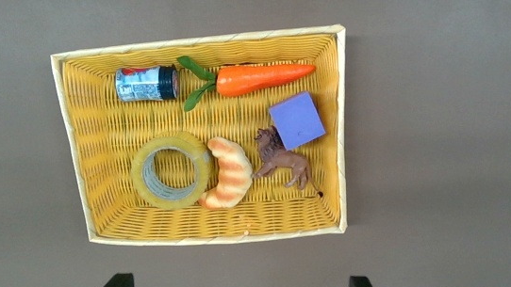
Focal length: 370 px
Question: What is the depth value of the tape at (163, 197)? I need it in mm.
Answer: 547 mm

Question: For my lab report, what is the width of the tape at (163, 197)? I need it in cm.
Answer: 11.8 cm

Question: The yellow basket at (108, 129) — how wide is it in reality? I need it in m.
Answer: 0.385 m

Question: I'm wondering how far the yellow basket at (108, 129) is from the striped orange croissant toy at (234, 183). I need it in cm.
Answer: 21.6 cm

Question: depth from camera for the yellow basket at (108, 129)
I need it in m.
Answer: 0.567 m

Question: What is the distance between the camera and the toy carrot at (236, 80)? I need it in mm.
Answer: 514 mm

